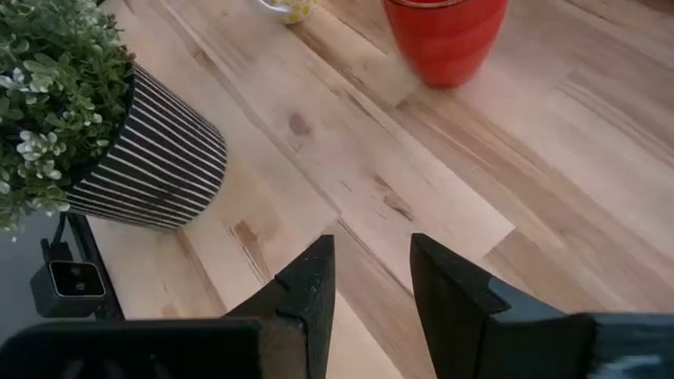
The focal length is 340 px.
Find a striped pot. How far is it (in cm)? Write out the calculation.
Position in the image: (151, 185)
Edges: (126, 222), (188, 106)
Size in the image = √((188 - 126)² + (222 - 106)²) = 132 px
True size ≈ 11.6 cm
Distance from the camera = focal length · true size / size in the image = 340 · 11.6 / 132 = 29.9 cm
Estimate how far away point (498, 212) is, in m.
0.255
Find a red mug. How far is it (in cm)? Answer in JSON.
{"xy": [445, 31], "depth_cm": 22.9}
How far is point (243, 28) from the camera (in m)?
0.413
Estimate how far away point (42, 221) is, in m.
0.376
